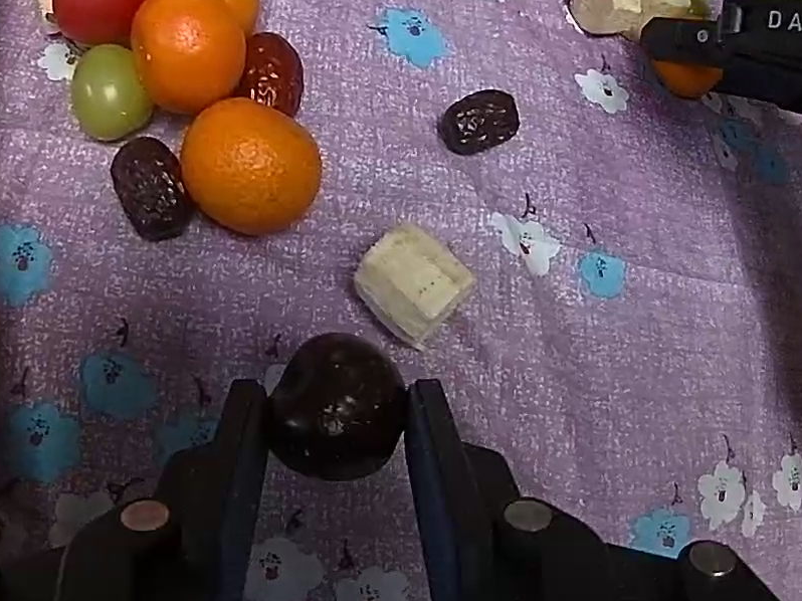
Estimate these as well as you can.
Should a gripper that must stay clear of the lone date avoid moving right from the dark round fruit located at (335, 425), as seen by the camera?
Yes
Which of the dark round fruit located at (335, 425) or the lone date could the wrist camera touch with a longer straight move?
The lone date
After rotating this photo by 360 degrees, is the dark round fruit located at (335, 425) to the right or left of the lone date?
Left
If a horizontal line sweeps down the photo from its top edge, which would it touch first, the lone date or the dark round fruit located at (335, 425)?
The lone date
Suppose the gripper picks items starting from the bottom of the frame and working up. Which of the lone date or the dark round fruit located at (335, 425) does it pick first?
The dark round fruit
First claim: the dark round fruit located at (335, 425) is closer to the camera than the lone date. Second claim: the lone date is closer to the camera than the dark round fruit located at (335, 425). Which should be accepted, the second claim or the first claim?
The first claim
